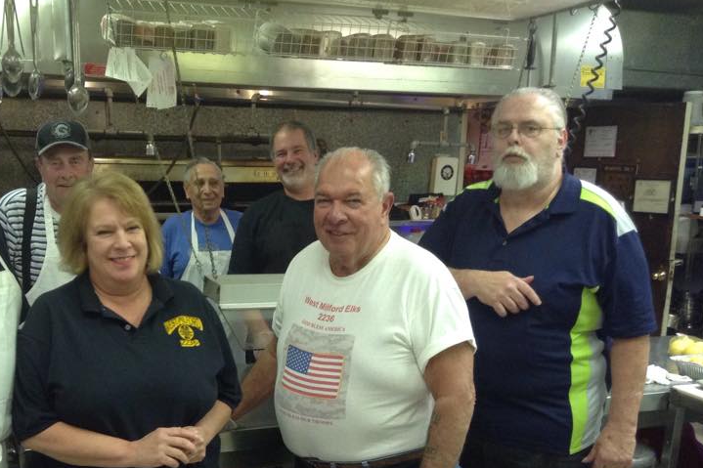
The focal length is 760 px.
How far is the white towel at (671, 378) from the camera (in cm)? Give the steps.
Edge pixels: (646, 375), (692, 380)
Real span ≈ 14.9 cm
Apparent span = √((692 - 646)² + (380 - 375)²) = 46 px
Distance from the camera = focal length × real span / apparent span = 760 × 14.9 / 46 = 246.2 cm
